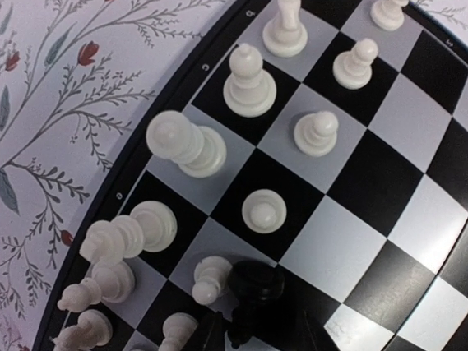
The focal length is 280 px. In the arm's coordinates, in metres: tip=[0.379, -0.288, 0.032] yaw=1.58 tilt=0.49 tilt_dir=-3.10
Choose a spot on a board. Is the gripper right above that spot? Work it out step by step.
Board: at (386, 121)
Spot straight below the gripper: (261, 314)
Gap right in the image ≈ 0.051 m
Gap up in the image ≈ 0.077 m
Image right, in the arm's axes = (cos(yaw), sin(yaw)) = (cos(1.58), sin(1.58)) = (-0.009, 1.000)
Image up, in the arm's axes = (-sin(yaw), cos(yaw)) = (-1.000, -0.009)
Move = gap right × image right + gap up × image up = 0.051 × (-0.009, 1.000) + 0.077 × (-1.000, -0.009) = (-0.077, 0.050) m
Target = tip + move = (0.379, -0.288) + (-0.077, 0.050) = (0.302, -0.238) m
Distance to move = √((-0.077)² + 0.050²) = 0.092 m
Lined up (within 0.02 m)? 0.092 ≥ 0.02, so no
